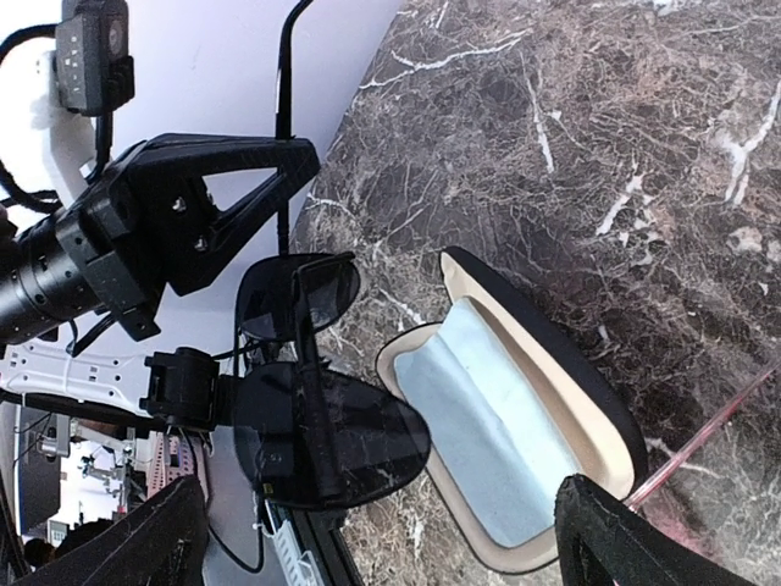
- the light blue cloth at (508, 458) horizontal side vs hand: right
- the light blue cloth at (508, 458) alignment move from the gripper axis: 6.5 cm to the right / 7.2 cm down
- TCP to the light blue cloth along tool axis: 7.8 cm
